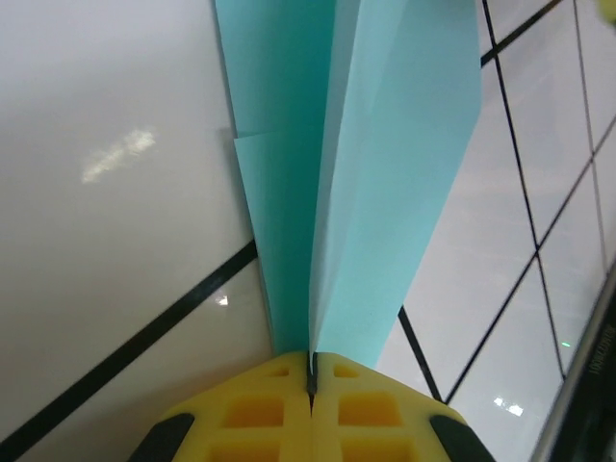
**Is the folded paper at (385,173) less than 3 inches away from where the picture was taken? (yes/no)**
no

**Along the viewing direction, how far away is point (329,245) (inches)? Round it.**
about 4 inches

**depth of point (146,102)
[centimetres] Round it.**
about 7 centimetres

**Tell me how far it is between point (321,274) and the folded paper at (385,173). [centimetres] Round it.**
about 4 centimetres

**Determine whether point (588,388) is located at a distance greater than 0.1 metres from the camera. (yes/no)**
yes

